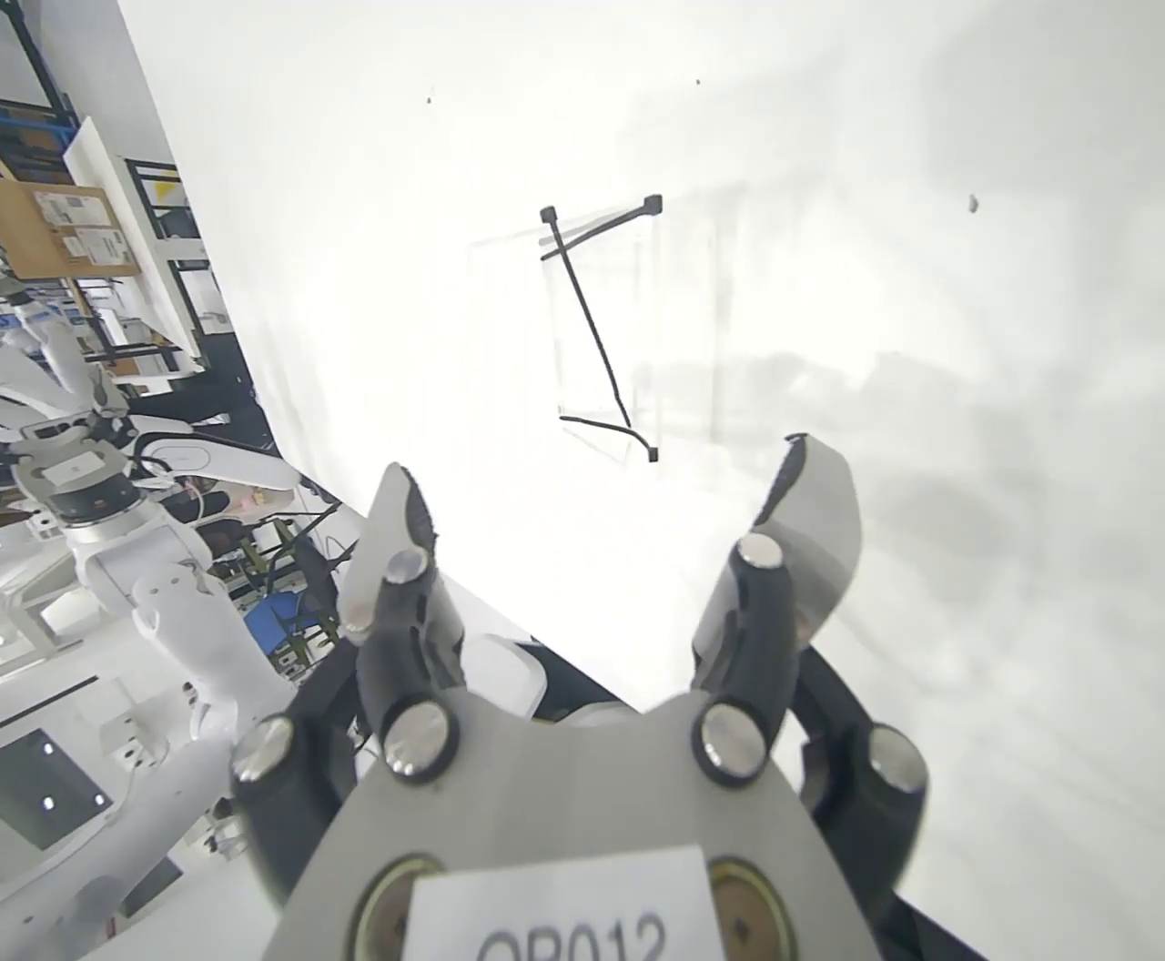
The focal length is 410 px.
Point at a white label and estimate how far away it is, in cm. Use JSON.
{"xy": [644, 905], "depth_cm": 4.3}
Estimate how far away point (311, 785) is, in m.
0.066
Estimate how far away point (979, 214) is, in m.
0.109
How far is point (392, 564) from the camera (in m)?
0.090
